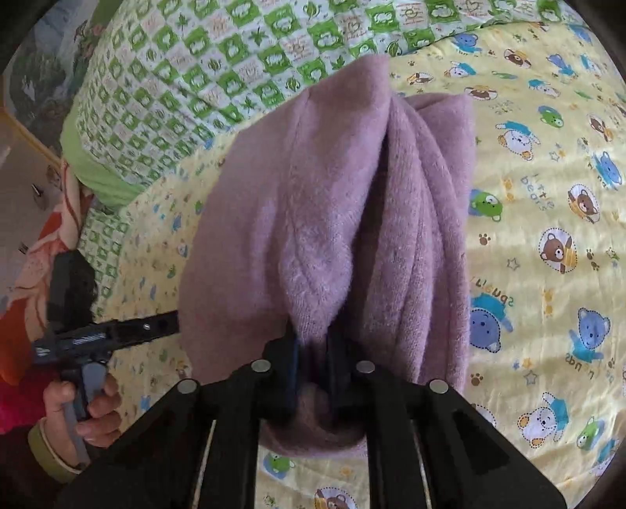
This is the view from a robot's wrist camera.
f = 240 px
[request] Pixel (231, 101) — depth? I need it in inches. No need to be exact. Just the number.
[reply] 12
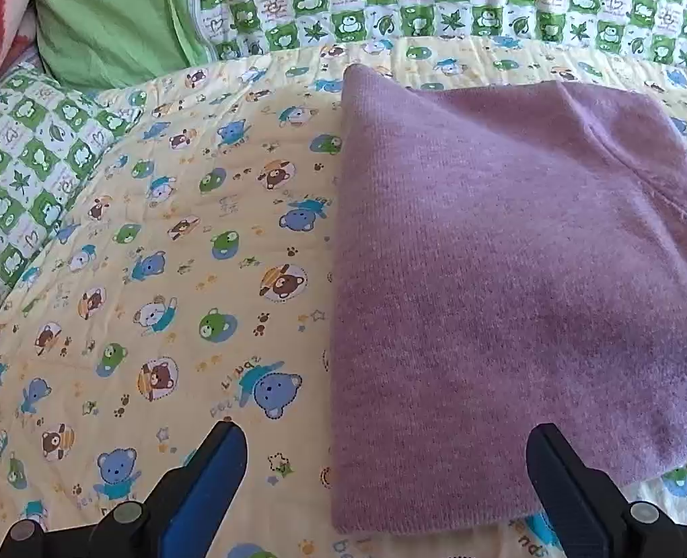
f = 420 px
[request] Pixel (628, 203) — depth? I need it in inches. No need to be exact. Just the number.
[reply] 7
